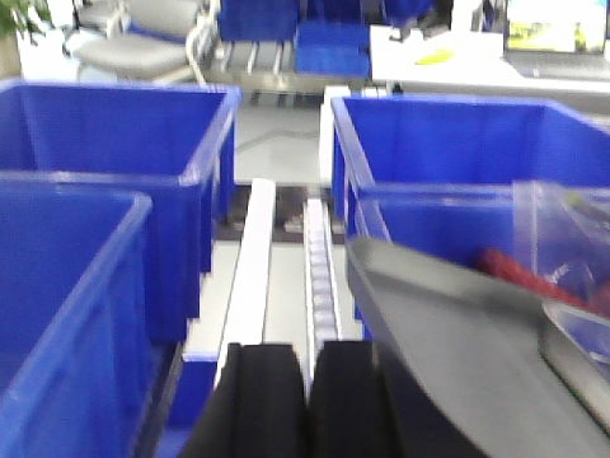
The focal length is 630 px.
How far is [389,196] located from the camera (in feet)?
1.86

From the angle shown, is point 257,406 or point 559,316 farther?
point 559,316

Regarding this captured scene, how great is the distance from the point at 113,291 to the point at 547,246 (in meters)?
0.35

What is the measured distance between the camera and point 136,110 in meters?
0.90

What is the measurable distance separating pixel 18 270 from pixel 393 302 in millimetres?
317

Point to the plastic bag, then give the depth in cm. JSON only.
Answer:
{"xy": [608, 260], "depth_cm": 51.7}

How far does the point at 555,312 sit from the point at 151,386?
0.34 metres

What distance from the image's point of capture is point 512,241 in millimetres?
581

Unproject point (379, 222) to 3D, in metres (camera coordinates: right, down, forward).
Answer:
(0.062, -0.006, 0.527)

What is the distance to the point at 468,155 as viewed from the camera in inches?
37.56

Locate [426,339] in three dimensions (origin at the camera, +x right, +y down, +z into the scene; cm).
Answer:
(8.3, 7.5, 43.4)

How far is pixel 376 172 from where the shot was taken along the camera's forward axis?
36.89 inches

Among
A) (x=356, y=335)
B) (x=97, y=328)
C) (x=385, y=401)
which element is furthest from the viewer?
(x=356, y=335)

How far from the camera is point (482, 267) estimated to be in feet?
1.89

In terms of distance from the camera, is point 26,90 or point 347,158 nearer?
point 347,158

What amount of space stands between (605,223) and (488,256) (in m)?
0.10

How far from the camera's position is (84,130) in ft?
2.98

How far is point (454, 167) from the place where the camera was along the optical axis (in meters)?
0.96
